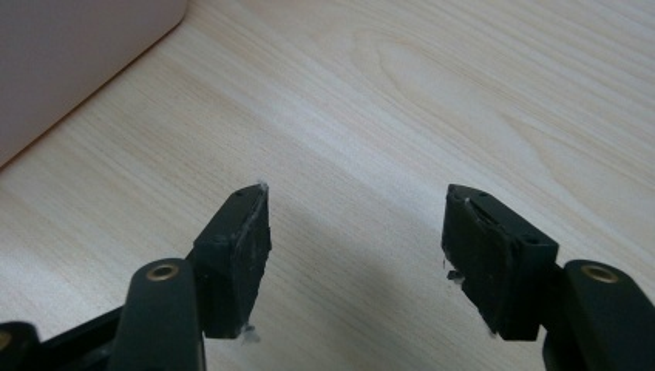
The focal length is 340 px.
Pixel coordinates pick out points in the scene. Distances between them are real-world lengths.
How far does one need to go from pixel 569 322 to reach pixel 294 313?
8.4cm

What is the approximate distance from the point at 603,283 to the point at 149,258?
13.1 cm

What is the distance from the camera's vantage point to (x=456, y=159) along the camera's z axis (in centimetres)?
14.9

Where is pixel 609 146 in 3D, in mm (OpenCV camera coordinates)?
(135, -19, 160)

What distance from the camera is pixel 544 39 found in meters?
0.18

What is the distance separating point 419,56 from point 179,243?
0.457 feet

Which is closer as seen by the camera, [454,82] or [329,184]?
[329,184]

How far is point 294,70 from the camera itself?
15.7cm

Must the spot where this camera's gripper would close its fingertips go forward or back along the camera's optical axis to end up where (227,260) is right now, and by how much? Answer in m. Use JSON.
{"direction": "back", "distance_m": 0.046}

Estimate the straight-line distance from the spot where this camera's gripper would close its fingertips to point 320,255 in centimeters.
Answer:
2.8

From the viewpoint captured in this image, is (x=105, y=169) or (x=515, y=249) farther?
(x=105, y=169)

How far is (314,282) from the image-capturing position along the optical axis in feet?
0.41

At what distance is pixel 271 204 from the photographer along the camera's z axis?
133mm

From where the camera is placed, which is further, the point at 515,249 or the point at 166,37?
the point at 166,37

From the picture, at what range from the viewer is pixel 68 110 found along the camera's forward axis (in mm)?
134

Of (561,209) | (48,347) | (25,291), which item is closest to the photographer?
(48,347)

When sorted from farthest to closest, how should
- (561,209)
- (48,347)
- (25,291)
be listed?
(561,209)
(25,291)
(48,347)

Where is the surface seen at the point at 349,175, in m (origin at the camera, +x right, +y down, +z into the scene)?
(0.010, -0.004, 0.141)

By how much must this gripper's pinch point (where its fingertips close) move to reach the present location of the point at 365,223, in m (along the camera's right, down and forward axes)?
(0.006, 0.009, 0.022)

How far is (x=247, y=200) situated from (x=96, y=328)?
1.59 inches

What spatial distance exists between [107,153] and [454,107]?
15.3cm

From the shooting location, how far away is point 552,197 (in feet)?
0.48

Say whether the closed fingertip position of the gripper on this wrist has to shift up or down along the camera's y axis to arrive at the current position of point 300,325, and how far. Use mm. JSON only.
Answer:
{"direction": "down", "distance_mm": 43}

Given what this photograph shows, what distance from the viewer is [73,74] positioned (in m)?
0.13

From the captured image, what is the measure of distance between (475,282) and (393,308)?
0.05 metres

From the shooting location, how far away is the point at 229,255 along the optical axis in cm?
6.7

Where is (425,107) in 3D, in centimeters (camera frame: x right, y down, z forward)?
(4.6, -3.6, 15.7)
